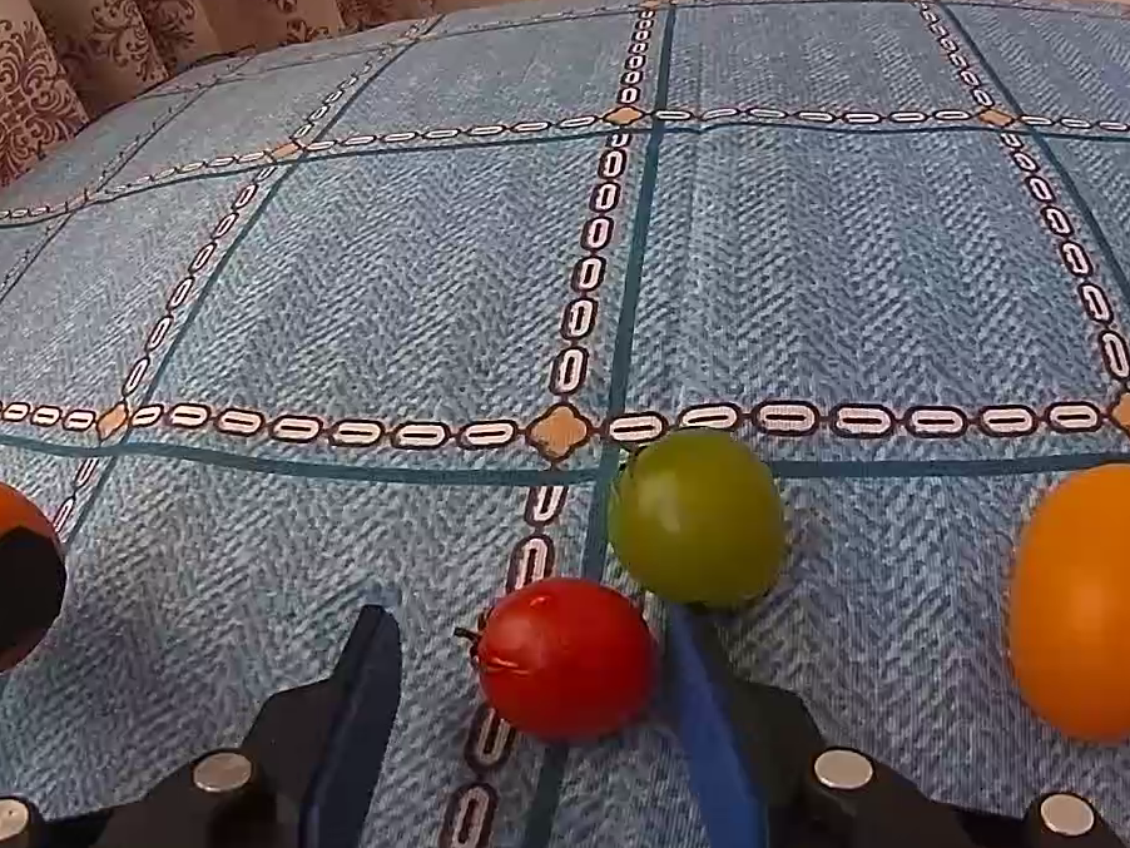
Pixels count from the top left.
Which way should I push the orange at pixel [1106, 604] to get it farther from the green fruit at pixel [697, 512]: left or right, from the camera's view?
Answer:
right
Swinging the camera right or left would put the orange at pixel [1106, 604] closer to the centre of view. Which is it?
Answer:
right
